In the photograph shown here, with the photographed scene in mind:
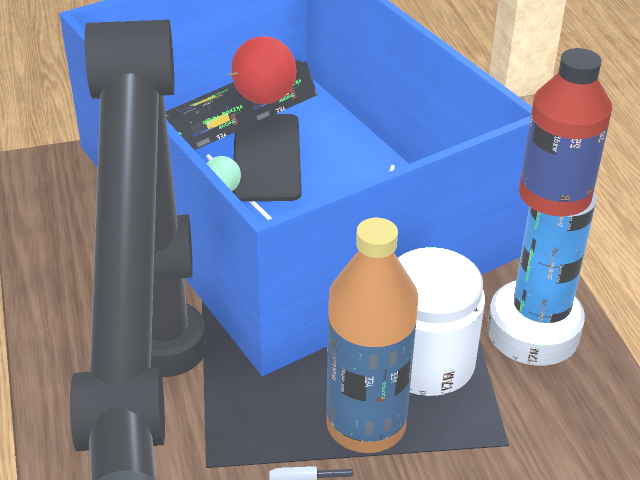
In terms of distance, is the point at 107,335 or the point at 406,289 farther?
the point at 406,289

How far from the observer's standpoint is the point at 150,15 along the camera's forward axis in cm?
117.6

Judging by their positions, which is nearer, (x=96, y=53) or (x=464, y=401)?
(x=96, y=53)

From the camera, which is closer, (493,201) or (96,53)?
(96,53)

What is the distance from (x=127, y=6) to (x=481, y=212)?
43.2 cm

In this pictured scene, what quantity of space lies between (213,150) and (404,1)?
201.4cm

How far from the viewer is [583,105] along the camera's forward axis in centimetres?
83.3

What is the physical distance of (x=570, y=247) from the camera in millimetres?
926

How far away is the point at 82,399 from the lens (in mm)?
719

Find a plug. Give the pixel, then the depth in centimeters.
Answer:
(307,473), 89.4 centimeters

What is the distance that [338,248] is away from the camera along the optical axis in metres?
0.941

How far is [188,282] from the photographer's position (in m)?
1.074

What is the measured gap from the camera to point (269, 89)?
1.144 m

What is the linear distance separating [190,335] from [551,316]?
1.047 ft

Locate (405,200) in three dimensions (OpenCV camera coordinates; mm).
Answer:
(74, -34, 953)

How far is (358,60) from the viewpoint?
123.0 cm

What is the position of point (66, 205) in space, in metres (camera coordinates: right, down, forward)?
(-0.266, -0.036, 1.163)

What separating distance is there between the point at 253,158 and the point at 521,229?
30.4 cm
